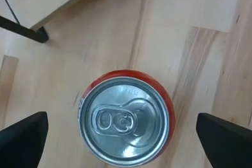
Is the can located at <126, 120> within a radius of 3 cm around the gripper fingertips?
yes
